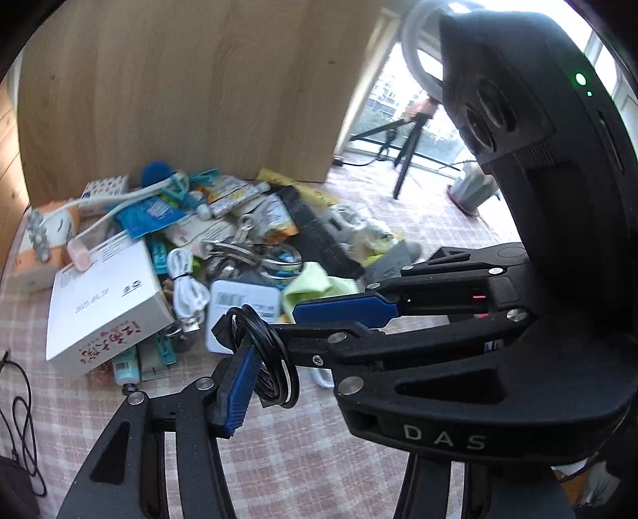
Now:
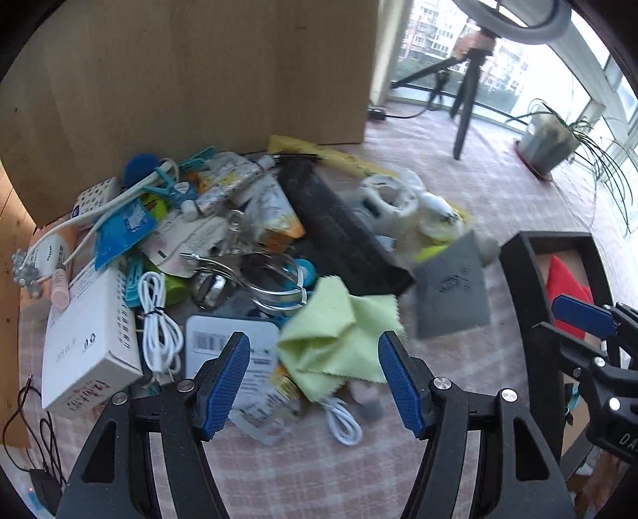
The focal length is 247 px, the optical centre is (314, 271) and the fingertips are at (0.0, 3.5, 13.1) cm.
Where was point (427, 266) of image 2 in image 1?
[372, 265]
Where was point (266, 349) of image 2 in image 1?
[271, 306]
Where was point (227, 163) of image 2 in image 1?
[231, 183]
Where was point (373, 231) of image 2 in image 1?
[337, 239]
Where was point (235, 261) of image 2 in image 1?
[249, 248]
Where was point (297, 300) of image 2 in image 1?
[294, 271]
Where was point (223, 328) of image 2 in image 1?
[241, 290]
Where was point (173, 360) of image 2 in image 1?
[200, 312]
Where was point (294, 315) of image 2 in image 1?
[292, 280]
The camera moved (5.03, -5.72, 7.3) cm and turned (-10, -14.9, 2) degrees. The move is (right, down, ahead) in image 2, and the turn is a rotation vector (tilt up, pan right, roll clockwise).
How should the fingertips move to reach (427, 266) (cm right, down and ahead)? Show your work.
Same point in image 1: (372, 265)
Lens distortion: small
With the camera's turn undone = (372, 265) rotated by (10, 14.9, -2) degrees = (447, 214)
Parallax in y = 214 - 266 = -52 px
Pixels from centre = 214 - 271 = -57 px
Depth = (focal length * move down - pixels from centre * move ahead) / parallax = (247 * (-5.72) - (-57) * 7.3) / (-52) = (-1412.84 - (-416.1)) / (-52) = -996.74 / (-52) = 19.2 cm
Right of the camera ~ 9.4 cm
Down from the camera ~ -0.5 cm
From the fingertips = (right, down, depth) - fingertips = (9.4, -0.5, 19.2) - (0.0, 3.5, 13.1) = (9.4, -4.0, 6.1) cm
Between the fingers? no
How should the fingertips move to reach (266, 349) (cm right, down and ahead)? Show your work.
Same point in image 1: (271, 306)
Lens distortion: small
With the camera's turn undone = (271, 306) rotated by (10, 14.9, -2) degrees = (336, 263)
Parallax in y = 263 - 349 = -86 px
Pixels from centre = 263 - 271 = -8 px
Depth = (focal length * move down - pixels from centre * move ahead) / parallax = (247 * (-5.72) - (-8) * 7.3) / (-86) = (-1412.84 - (-58.4)) / (-86) = -1354.44 / (-86) = 15.7 cm
Right of the camera ~ -3.2 cm
Down from the camera ~ 5.2 cm
From the fingertips = (right, down, depth) - fingertips = (-3.2, 5.2, 15.7) - (0.0, 3.5, 13.1) = (-3.2, 1.7, 2.6) cm
Between the fingers? no
